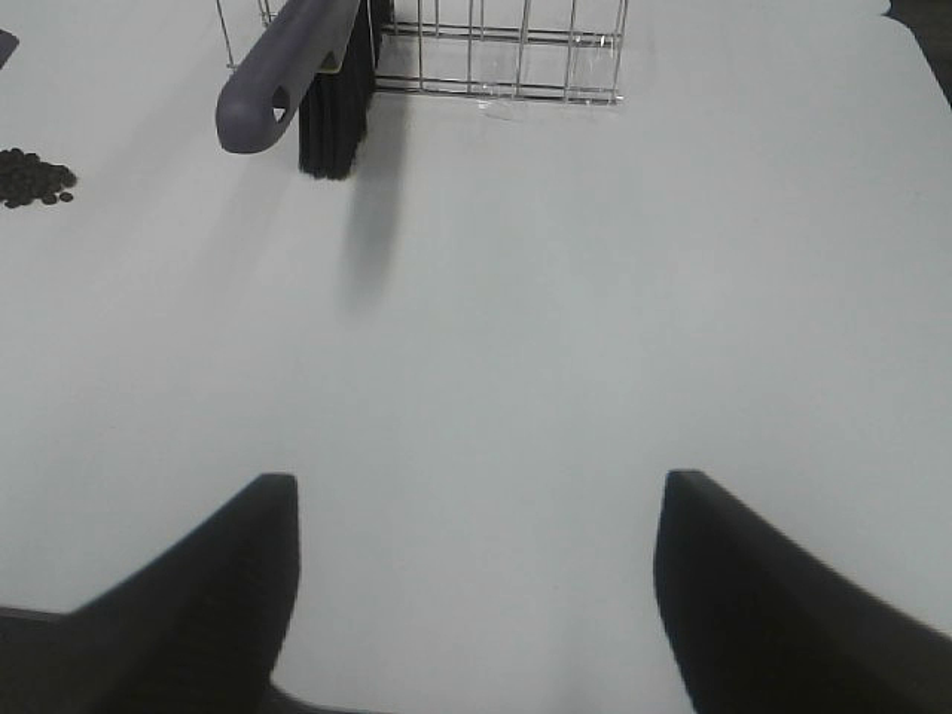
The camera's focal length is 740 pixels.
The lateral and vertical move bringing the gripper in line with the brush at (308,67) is 0.08 m left and 0.06 m up.
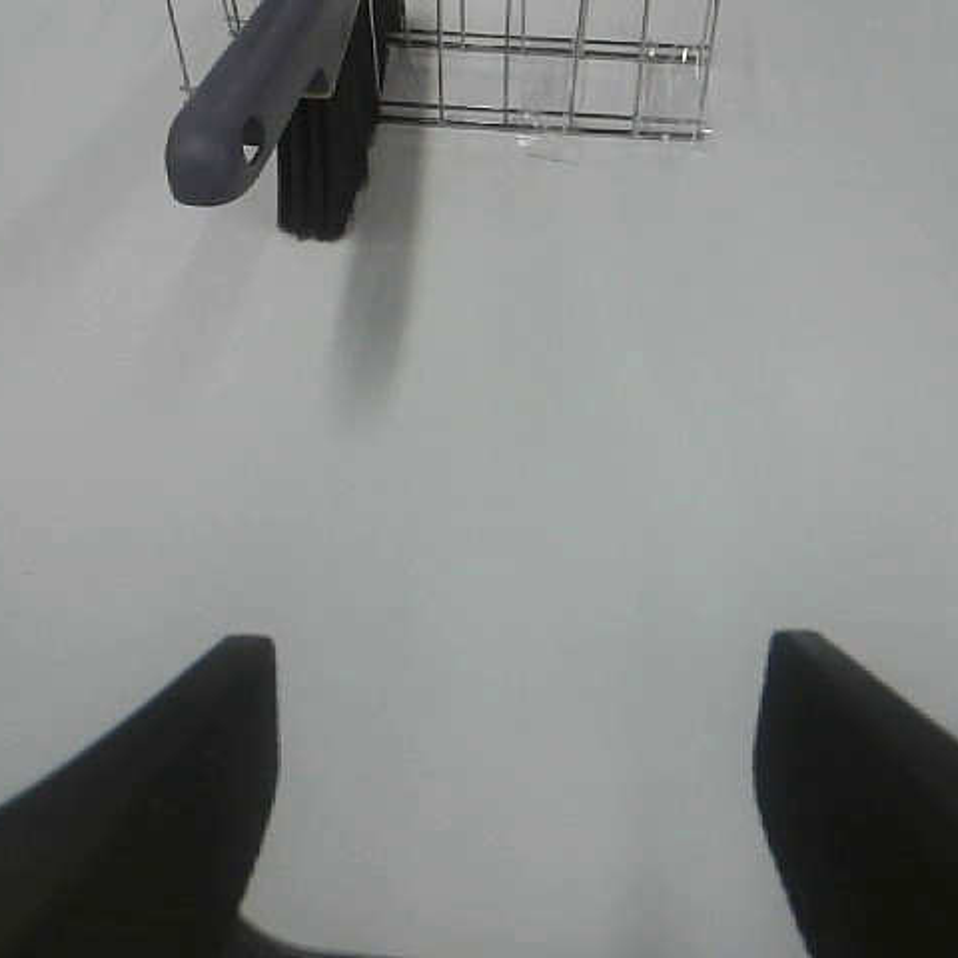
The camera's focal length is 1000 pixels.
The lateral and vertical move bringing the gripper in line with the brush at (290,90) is 0.08 m left and 0.06 m up.
